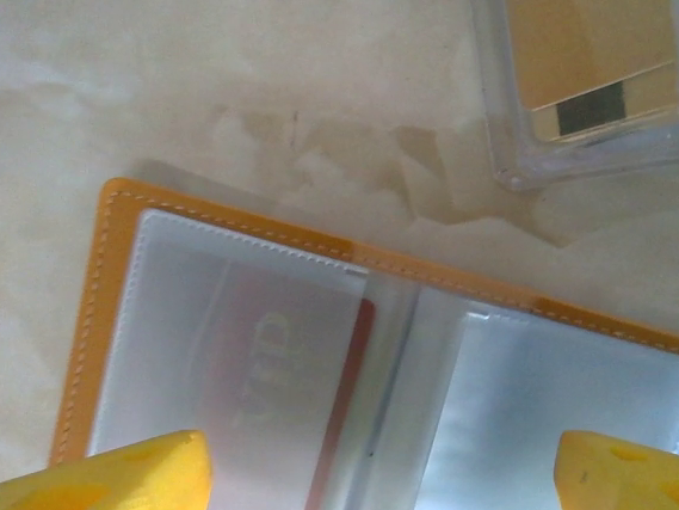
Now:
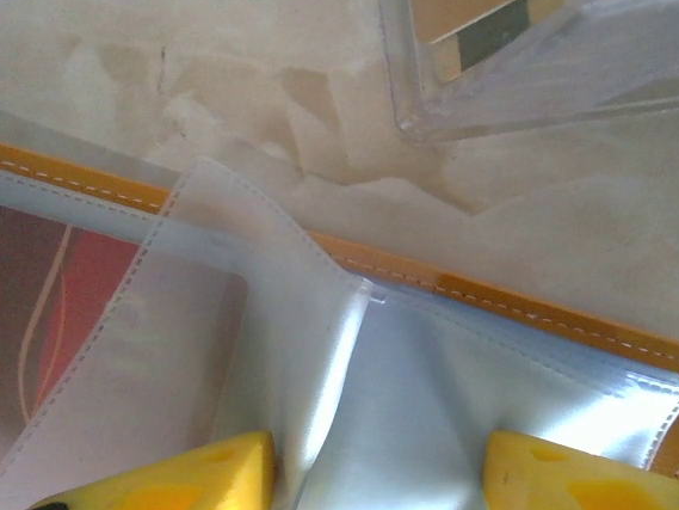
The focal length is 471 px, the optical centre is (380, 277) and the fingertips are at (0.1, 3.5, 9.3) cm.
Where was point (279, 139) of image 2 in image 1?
[394, 186]
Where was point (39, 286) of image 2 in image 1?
[203, 309]
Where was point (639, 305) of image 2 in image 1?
out of view
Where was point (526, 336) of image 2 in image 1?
[613, 349]
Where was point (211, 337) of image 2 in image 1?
[346, 351]
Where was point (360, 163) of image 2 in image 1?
[463, 205]
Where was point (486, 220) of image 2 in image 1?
[572, 251]
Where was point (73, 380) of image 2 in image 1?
[230, 386]
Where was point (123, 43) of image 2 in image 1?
[262, 109]
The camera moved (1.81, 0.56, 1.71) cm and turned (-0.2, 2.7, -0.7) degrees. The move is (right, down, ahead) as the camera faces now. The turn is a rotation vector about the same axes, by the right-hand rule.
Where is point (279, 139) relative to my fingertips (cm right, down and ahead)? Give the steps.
In image 1: (394, 186)
Lens distortion: small
Corrected for the turn = (394, 186) rotated by (0.2, -2.7, 0.7) degrees = (373, 184)
Disparity in x = 373 - 279 = 94 px
Pixels from centre = 373 - 380 = -7 px
Depth = (focal length · move right - pixels from centre · move ahead) / disparity = (471 · 1.81 - (-7) · 1.71) / 94 = (852.51 - (-11.97)) / 94 = 864.48 / 94 = 9.2 cm
Right of the camera = (x - centre x) · depth / focal length = (279 - 380) · 9.2 / 471 = -2.0 cm
Down from the camera = (y - centre y) · depth / focal length = (139 - 277) · 9.2 / 471 = -2.7 cm
From the fingertips = (right, down, depth) - fingertips = (-2.0, -2.7, 9.2) - (0.1, 3.5, 9.3) = (-2.1, -6.2, -0.1) cm
Would the fingertips close on that exact spot? no
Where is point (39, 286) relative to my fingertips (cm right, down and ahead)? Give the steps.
In image 1: (203, 309)
Lens distortion: small
Corrected for the turn = (203, 309) rotated by (0.2, -2.7, 0.7) degrees = (177, 306)
Disparity in x = 177 - 39 = 138 px
Pixels from centre = 177 - 380 = -203 px
Depth = (focal length · move right - pixels from centre · move ahead) / disparity = (471 · 1.81 - (-203) · 1.71) / 138 = (852.51 - (-347.13)) / 138 = 1199.64 / 138 = 8.7 cm
Right of the camera = (x - centre x) · depth / focal length = (39 - 380) · 8.7 / 471 = -6.3 cm
Down from the camera = (y - centre y) · depth / focal length = (286 - 277) · 8.7 / 471 = 0.2 cm
From the fingertips = (right, down, depth) - fingertips = (-6.3, 0.2, 8.7) - (0.1, 3.5, 9.3) = (-6.4, -3.3, -0.6) cm
Would the fingertips close on that exact spot? no
